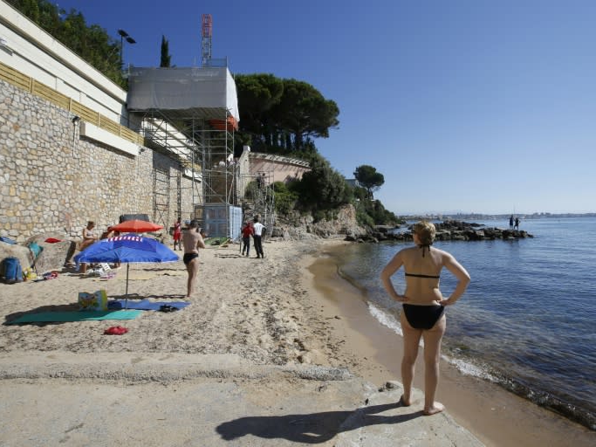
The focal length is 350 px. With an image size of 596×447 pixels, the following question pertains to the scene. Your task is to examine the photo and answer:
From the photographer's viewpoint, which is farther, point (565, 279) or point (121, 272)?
point (565, 279)

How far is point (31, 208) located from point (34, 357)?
913 cm

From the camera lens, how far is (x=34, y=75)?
42.5 feet

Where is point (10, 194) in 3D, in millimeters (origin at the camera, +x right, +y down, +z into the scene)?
(-8514, -868, 10412)

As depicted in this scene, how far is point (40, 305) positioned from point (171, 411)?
5.44 m

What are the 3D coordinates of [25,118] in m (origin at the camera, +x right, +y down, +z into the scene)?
(-8.58, -3.32, 11.09)

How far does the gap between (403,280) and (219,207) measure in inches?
512

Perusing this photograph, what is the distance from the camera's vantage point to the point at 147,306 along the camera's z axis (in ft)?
22.7

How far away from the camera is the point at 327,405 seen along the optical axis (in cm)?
332

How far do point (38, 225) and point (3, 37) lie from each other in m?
6.32

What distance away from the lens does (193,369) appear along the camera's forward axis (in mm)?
3916

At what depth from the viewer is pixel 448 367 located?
18.5 ft

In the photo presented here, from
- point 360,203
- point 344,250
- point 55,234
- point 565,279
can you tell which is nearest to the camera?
point 55,234

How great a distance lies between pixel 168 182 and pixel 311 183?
1864 centimetres

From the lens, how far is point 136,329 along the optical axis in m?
5.68

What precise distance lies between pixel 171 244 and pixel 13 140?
8020 millimetres

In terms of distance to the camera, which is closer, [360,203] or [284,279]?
[284,279]

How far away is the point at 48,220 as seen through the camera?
39.5 feet

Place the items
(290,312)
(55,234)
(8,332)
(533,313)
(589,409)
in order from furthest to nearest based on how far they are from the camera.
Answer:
(55,234) > (533,313) > (290,312) > (8,332) > (589,409)

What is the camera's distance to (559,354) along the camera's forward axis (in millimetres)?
6373

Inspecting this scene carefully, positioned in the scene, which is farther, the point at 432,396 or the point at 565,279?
the point at 565,279

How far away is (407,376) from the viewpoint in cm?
329

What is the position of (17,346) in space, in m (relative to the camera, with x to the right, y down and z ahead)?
(-3.85, 1.68, 4.83)
